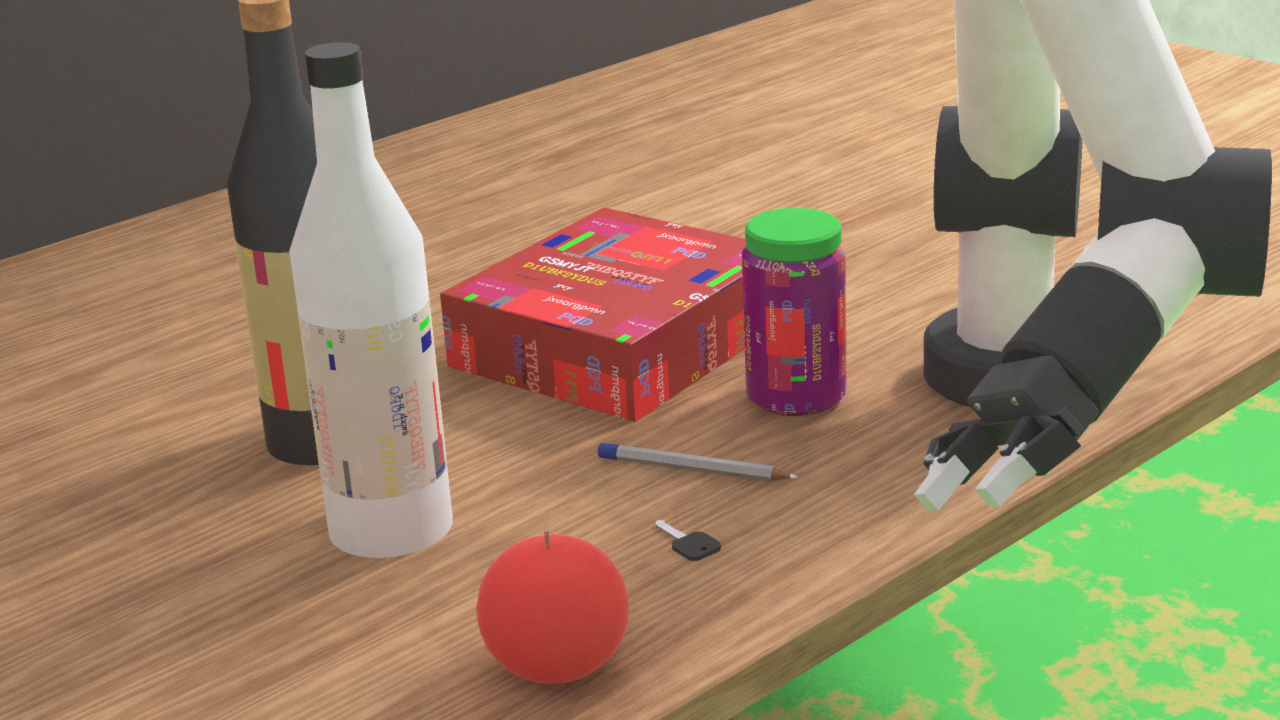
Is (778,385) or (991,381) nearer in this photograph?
(991,381)

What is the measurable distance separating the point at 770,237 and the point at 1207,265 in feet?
0.98

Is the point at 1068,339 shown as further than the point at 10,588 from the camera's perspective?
No

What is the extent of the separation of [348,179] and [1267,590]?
191.1 cm

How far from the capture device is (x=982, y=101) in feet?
3.93

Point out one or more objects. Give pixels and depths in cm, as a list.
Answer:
- jar [794, 311]: 126.9 cm
- pencil [692, 462]: 124.3 cm

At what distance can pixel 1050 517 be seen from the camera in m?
1.22

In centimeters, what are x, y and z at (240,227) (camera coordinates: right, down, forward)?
(-24.9, -8.3, 122.4)

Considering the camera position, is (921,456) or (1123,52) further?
(921,456)

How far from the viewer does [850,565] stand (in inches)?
44.73

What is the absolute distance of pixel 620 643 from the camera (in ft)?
3.53

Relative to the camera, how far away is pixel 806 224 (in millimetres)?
1277

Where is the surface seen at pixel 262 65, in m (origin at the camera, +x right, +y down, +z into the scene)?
(-0.229, -0.178, 1.189)

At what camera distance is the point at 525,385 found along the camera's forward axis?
1.36m

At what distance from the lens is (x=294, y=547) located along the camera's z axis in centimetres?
118.7

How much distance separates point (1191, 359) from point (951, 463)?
0.38m

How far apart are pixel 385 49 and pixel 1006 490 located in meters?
1.02

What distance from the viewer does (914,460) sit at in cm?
124.5
